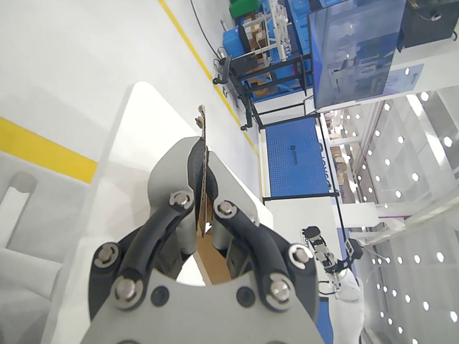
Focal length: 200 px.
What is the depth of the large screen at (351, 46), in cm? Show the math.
True size ≈ 80.8 cm
Endpoints: (311, 50), (397, 43)
Apparent size = sqrt((397 - 311)^2 + (50 - 43)^2) = 86 px
Distance = focal length * true size / apparent size = 200 * 80.8 / 86 = 187.9 cm
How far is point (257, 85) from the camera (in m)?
3.037
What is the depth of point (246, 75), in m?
2.613
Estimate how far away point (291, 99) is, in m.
3.476
